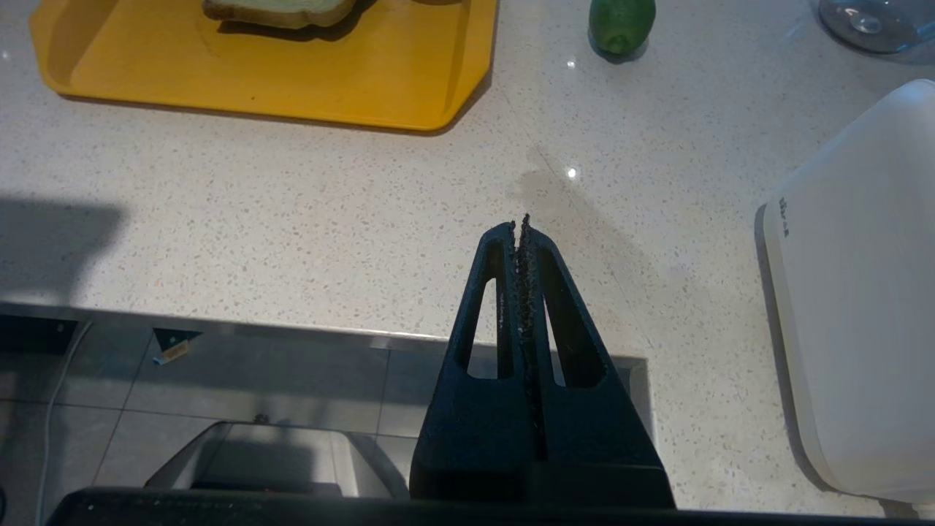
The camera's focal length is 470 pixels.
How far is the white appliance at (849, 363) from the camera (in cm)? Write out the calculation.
Actual size ≈ 23.4 cm
Endpoints: (849, 126), (849, 492)
Apparent size = 492 - 126 = 366 px
Depth = focal length × actual size / apparent size = 470 × 23.4 / 366 = 30.0 cm
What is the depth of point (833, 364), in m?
0.29
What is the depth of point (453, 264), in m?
0.37
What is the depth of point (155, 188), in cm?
39.1
